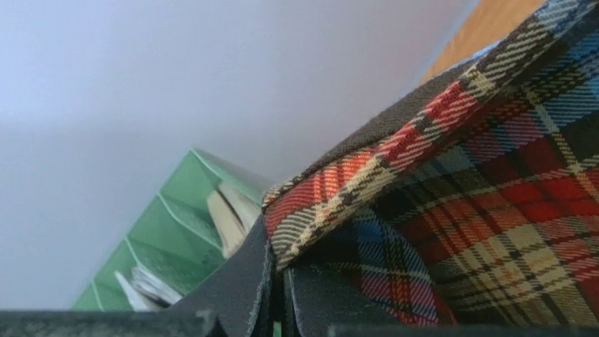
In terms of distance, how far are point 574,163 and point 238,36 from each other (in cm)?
60.9

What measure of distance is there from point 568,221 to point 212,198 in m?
0.585

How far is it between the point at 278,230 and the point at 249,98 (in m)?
0.657

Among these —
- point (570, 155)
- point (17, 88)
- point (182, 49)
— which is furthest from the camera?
point (182, 49)

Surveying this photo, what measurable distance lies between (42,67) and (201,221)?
0.282m

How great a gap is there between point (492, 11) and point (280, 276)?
866 millimetres

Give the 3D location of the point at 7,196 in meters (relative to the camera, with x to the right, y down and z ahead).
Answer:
(-0.379, 0.036, 0.650)

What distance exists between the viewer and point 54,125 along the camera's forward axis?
2.112 ft

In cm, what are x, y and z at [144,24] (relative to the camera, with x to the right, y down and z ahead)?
(-20.1, -18.6, 65.0)

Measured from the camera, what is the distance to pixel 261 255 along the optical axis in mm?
105

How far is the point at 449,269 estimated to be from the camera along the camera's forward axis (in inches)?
7.28

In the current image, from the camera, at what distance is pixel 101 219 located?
28.56 inches

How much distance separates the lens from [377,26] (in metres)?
0.826

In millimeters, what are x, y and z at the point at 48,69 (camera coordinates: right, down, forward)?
(-310, -122, 616)

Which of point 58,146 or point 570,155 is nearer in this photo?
point 570,155

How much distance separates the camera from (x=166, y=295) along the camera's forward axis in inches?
24.53

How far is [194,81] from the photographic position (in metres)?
0.712

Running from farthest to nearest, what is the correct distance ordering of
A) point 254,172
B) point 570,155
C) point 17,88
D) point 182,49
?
1. point 254,172
2. point 182,49
3. point 17,88
4. point 570,155

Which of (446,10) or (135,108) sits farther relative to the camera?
(446,10)

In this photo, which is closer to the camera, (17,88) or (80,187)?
(17,88)

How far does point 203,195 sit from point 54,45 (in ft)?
0.890

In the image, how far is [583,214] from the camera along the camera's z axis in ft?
0.570

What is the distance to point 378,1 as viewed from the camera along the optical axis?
0.810 metres
